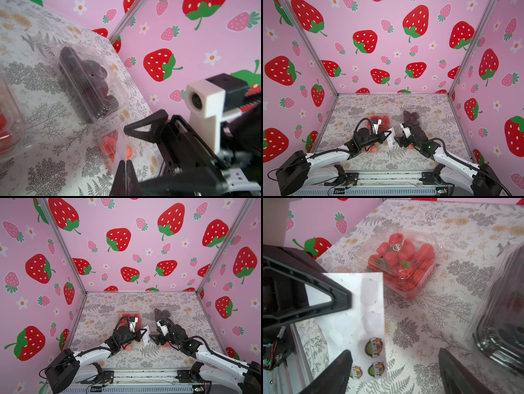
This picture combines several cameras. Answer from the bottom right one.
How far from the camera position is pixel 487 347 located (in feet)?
0.452

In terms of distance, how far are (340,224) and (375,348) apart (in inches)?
27.83

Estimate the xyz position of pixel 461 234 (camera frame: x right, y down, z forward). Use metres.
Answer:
(0.215, -0.183, 0.341)

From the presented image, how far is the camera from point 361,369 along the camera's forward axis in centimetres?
11.4

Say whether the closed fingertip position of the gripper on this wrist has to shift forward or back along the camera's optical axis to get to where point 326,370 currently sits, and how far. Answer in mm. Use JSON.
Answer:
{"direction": "back", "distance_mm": 23}

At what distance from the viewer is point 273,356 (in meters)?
0.300

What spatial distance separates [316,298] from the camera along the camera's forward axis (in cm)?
9.8

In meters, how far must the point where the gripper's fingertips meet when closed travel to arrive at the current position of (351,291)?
0.065

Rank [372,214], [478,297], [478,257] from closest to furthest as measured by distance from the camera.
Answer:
[478,297], [478,257], [372,214]

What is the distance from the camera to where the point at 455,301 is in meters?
0.246

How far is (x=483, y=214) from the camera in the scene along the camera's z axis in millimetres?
355

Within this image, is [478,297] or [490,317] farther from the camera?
[478,297]

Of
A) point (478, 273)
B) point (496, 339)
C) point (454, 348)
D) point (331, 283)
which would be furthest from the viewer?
point (478, 273)

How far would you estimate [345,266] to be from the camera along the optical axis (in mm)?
441

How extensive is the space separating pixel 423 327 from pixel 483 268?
201 millimetres

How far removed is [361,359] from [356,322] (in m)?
0.037

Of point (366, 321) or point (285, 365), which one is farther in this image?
point (285, 365)

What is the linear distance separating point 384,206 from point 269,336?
2.346ft

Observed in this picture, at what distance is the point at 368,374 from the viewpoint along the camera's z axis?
115mm

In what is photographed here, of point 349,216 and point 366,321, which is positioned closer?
point 366,321

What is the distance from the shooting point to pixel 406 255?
271mm

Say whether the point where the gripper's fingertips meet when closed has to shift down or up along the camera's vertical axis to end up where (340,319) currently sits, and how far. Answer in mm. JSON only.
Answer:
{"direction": "up", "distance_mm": 28}

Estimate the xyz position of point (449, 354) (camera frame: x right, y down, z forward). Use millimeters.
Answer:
(44, 42, 85)

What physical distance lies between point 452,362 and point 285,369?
1.331 ft

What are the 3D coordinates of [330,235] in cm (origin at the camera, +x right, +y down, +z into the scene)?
(-34.5, -30.5, 59.5)

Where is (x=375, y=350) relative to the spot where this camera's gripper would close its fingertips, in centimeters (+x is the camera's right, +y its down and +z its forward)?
(-2.0, 0.2, 1.4)

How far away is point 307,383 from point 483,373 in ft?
1.172
